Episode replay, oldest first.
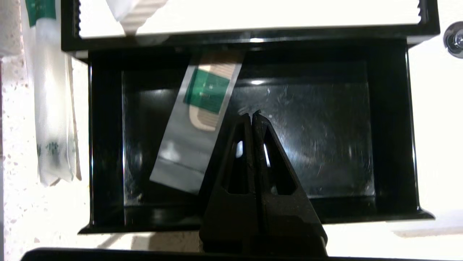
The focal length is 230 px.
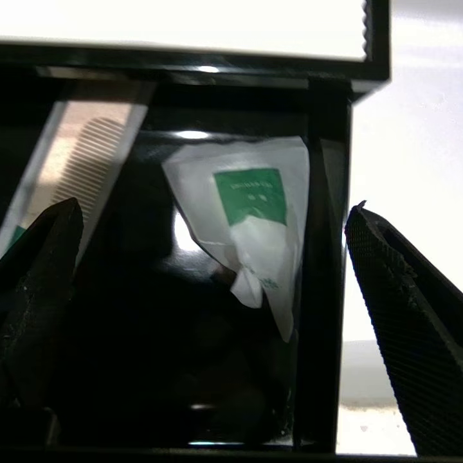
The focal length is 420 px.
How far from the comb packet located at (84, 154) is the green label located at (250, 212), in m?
0.081
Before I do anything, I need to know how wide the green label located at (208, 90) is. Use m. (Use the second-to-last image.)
0.029
